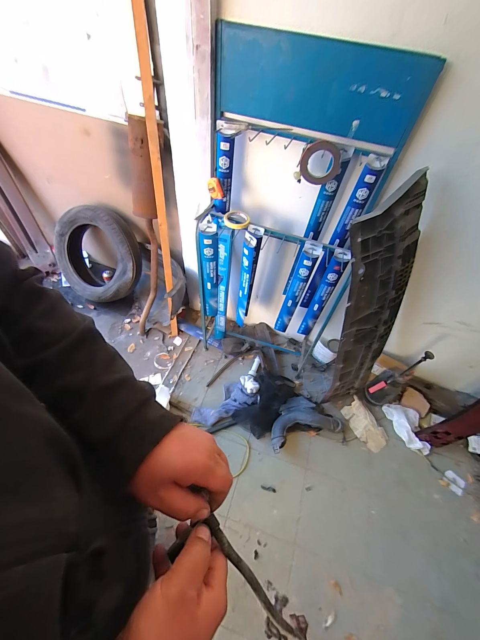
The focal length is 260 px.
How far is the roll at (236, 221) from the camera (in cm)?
99.6
